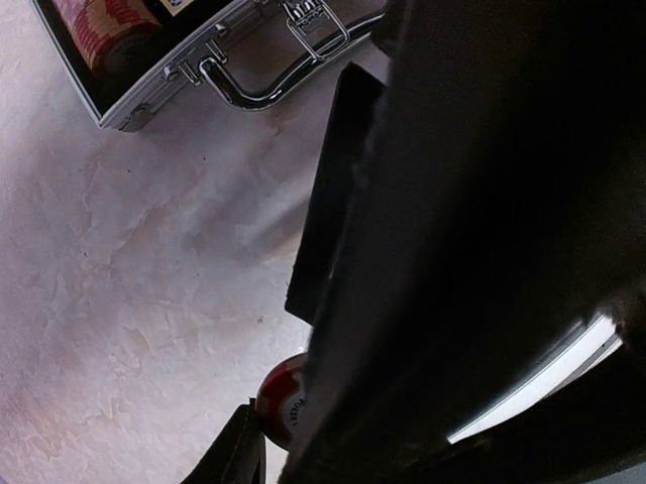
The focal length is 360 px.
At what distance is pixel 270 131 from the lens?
6.45 inches

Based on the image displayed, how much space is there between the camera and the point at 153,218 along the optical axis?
0.17 metres

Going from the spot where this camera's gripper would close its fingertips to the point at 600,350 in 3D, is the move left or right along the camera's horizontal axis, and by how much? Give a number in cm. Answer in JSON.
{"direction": "right", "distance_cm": 18.3}

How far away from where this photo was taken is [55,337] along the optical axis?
193 mm

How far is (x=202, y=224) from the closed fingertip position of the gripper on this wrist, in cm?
11.8

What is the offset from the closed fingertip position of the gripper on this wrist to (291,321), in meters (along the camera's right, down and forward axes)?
(-0.018, -0.010, 0.088)

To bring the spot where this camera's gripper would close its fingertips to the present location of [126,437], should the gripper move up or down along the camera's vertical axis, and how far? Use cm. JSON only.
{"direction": "down", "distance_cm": 9.2}

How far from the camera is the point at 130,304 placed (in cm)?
18.5

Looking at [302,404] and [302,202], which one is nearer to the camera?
[302,404]

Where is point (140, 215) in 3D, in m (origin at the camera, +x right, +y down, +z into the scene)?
(-0.098, -0.015, 0.174)

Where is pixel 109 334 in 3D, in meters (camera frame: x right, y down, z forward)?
(-0.133, 0.057, 0.190)

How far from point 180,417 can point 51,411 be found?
132 mm

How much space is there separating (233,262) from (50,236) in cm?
12.6

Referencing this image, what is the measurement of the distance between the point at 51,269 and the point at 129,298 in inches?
2.54

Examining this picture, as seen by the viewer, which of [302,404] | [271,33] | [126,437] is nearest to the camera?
[302,404]

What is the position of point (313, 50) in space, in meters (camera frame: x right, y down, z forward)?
(-0.005, -0.085, 0.142)

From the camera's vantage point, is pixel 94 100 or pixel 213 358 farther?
pixel 213 358

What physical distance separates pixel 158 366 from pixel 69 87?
17.8cm

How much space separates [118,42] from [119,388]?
206mm

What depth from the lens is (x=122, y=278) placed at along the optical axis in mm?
182

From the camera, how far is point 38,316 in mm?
191

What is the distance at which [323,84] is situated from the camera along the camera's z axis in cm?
15.8

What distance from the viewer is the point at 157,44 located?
12.7 centimetres

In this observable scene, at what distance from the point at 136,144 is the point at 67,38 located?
7.2cm

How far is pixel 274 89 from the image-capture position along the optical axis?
0.493ft

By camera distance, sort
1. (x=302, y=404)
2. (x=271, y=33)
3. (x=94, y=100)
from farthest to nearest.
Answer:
(x=271, y=33)
(x=94, y=100)
(x=302, y=404)

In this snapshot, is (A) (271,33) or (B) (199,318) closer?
(A) (271,33)
